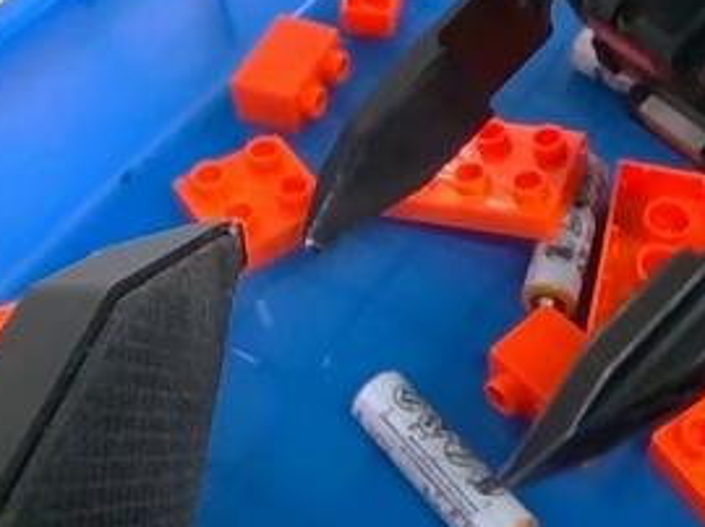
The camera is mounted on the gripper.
The range from the camera to the point at column 280, row 366 is two hundred forty-four millimetres.
From the viewpoint of this photo, the point at column 139, row 173 is two hundred seventy-seven millimetres away.
Going straight from the point at column 218, row 103 to the point at column 361, row 74 covers forty millimetres.
The estimated depth of the point at column 588, row 392 from the camera is one hundred seventy-one millimetres.
Relative to the camera, the point at column 361, row 74 sits at a depth of two hundred ninety millimetres.
